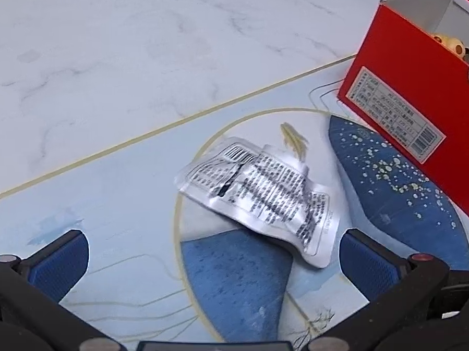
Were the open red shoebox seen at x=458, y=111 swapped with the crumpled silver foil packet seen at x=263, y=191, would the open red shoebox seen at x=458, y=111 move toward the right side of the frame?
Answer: no
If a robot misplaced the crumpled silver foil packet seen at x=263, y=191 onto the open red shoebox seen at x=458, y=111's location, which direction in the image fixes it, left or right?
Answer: left
